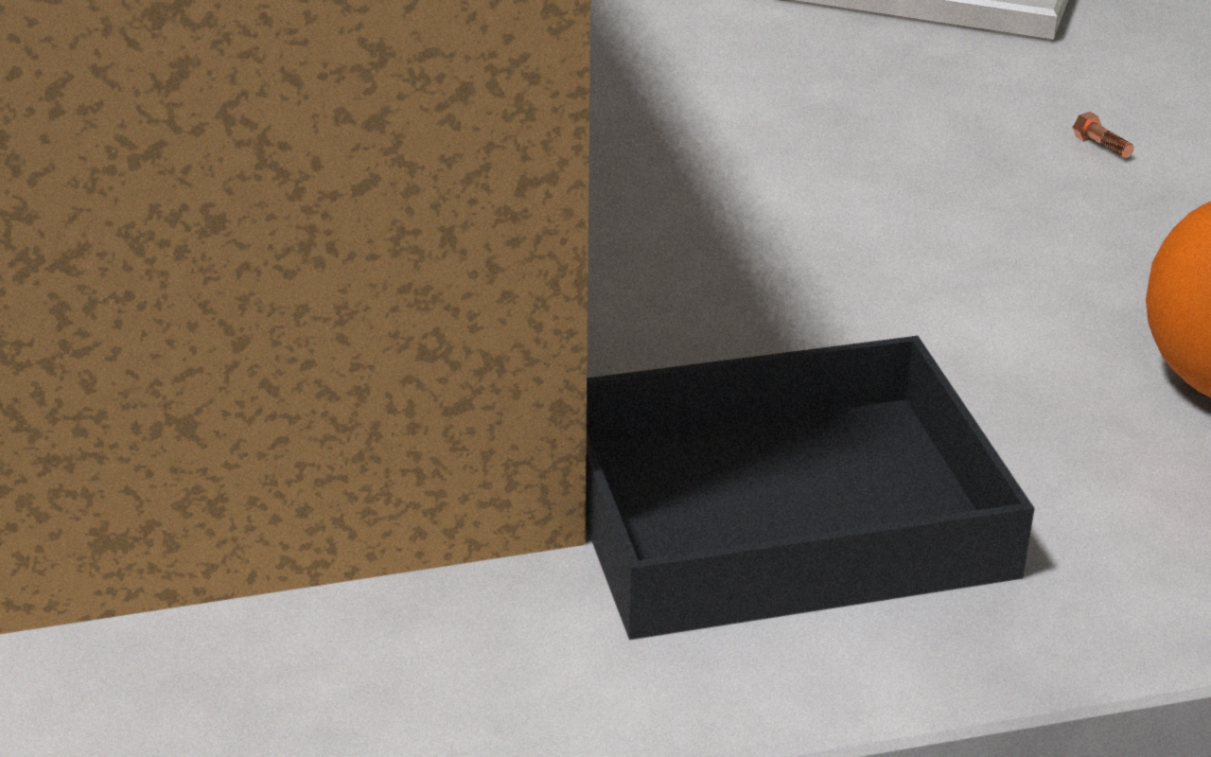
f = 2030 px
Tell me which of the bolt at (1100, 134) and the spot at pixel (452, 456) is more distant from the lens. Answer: The bolt at (1100, 134).
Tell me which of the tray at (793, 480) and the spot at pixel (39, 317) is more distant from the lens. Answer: The tray at (793, 480).
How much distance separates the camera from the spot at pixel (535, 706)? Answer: 51.0 cm.
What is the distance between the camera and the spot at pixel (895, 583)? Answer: 54.3 cm.
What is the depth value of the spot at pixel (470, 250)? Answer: 50.1 cm.
